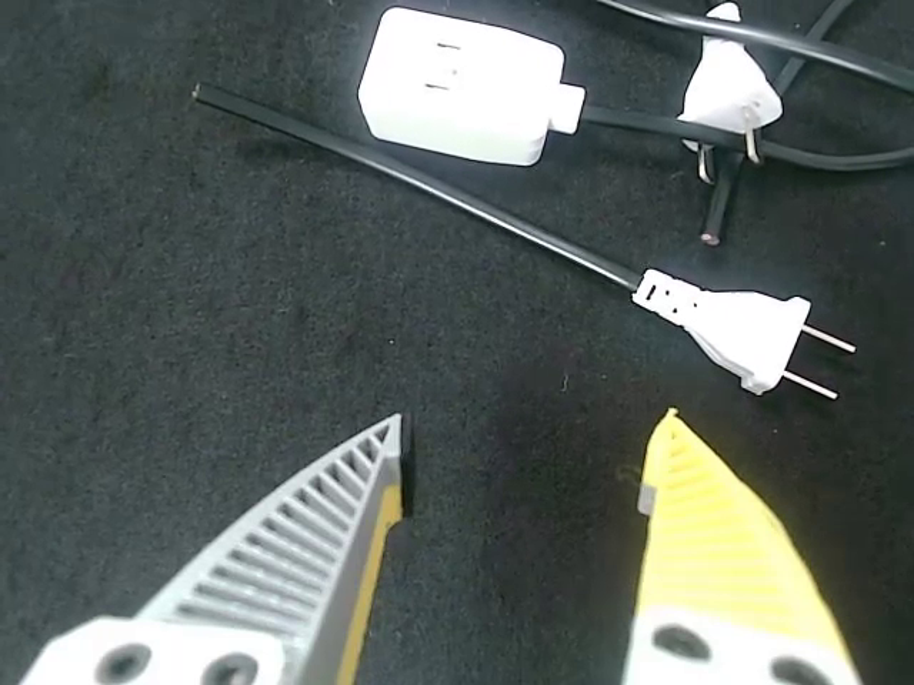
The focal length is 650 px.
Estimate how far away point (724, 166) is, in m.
0.17
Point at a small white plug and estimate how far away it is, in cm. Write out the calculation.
Location: (747, 331)
Opposite edges: (734, 372), (750, 292)
Span in the image = sqrt((750 - 734)^2 + (372 - 292)^2) = 82 px
Actual span: about 2.0 cm
Depth = focal length * actual span / span in the image = 650 * 2.0 / 82 = 15.9 cm
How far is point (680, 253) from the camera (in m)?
0.17
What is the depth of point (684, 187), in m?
0.18
